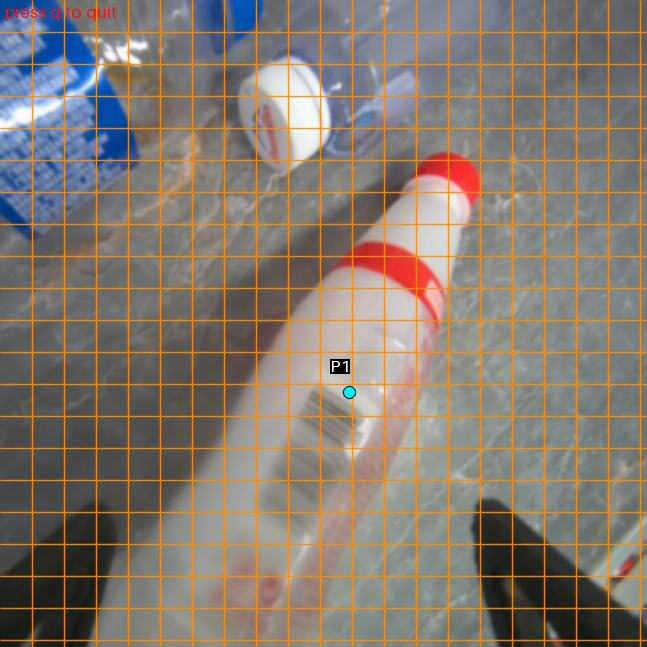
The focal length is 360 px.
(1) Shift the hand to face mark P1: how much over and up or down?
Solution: Right: 2.0 cm, up: 2.3 cm.
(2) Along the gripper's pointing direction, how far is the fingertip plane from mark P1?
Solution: 2.3 cm.
